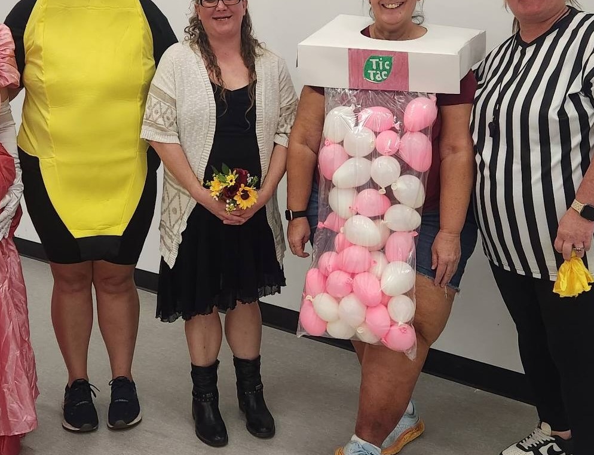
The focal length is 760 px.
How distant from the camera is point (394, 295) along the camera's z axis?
6.55 feet

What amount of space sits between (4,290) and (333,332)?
3.15ft

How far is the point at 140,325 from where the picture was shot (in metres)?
3.40

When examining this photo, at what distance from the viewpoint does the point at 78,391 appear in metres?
2.50

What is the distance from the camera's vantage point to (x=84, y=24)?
7.31ft

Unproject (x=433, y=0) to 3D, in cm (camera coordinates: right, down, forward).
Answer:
(49, -81, 269)

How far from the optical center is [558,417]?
7.72 ft

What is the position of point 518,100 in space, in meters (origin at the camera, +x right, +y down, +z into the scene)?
(0.55, -0.32, 1.90)

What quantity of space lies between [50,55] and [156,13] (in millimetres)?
367

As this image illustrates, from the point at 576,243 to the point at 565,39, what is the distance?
1.64 ft

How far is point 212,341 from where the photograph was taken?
7.95 ft

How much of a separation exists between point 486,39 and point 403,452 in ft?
4.39

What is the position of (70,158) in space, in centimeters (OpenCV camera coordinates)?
(-69, -21, 226)

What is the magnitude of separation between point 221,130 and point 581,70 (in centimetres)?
97

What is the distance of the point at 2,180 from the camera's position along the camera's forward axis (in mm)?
2170

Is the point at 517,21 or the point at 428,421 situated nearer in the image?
the point at 517,21

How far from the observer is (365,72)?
1994 mm

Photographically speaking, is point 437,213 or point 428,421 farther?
point 428,421

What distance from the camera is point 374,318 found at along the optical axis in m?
1.99

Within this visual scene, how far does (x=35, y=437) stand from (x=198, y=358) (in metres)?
0.59

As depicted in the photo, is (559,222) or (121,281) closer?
(559,222)
